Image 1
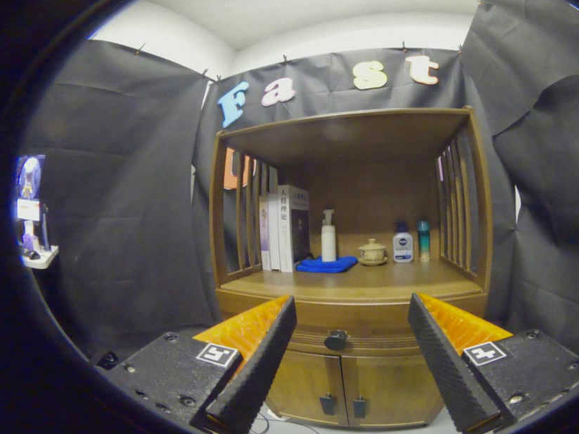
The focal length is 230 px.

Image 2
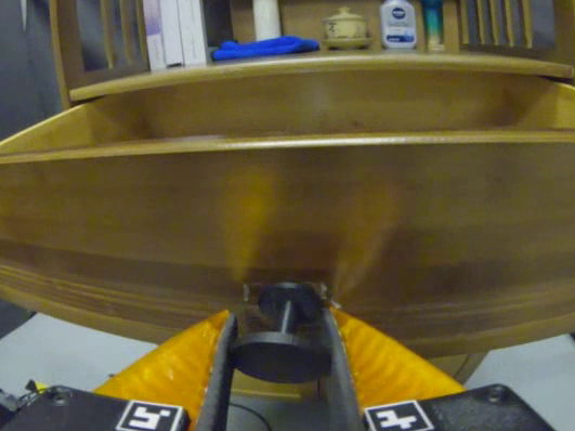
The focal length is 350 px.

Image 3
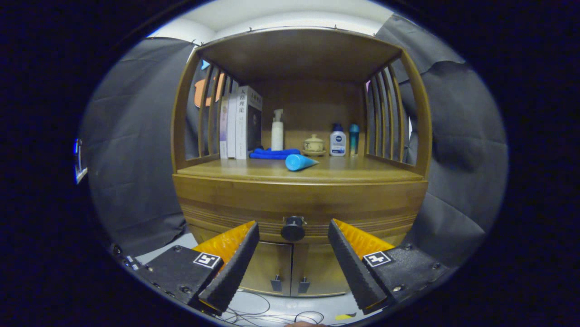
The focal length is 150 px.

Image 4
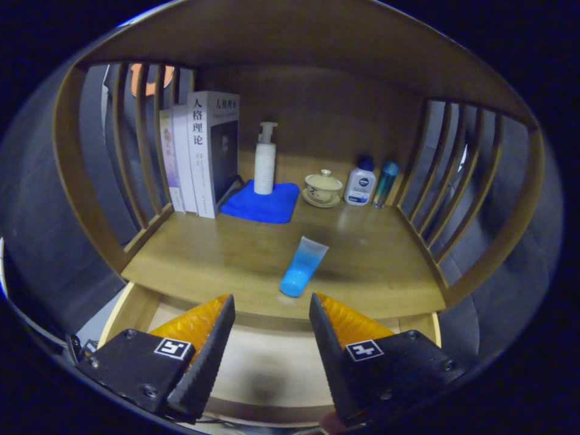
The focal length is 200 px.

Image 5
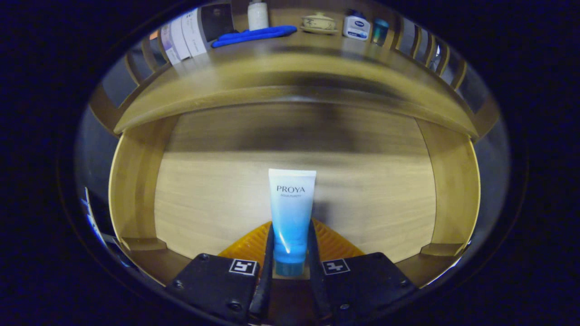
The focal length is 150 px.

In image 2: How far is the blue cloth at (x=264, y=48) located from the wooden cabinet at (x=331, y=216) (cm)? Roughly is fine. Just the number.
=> 40
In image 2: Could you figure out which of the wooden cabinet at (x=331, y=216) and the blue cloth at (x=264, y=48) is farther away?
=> blue cloth
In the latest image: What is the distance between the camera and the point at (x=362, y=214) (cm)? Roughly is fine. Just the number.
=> 15
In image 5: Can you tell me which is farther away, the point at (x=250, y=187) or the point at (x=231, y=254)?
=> point at (x=250, y=187)
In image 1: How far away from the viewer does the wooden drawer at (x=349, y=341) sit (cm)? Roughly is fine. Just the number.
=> 35
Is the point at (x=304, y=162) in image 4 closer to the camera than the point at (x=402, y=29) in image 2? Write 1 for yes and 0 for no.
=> 1
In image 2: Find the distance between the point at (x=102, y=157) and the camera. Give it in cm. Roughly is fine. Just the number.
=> 13
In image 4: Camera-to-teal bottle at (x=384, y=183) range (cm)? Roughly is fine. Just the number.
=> 41
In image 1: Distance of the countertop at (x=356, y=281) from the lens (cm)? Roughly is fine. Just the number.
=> 50
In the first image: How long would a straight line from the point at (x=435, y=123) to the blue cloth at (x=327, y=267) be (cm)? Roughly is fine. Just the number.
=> 54
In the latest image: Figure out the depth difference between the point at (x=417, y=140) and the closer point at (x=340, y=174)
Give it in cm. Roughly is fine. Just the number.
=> 3
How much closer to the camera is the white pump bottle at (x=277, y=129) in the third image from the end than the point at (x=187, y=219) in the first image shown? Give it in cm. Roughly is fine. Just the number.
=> 78
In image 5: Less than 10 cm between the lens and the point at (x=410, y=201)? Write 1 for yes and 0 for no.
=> 0
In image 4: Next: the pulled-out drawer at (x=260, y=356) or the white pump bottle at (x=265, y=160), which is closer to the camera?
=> pulled-out drawer
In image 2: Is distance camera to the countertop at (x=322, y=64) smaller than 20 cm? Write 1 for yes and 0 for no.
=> 0
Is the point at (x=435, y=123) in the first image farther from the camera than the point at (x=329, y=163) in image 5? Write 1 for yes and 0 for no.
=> 1
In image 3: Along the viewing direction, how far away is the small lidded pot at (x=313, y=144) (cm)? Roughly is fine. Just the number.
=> 57
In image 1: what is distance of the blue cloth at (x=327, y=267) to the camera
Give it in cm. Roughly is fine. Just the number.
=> 66
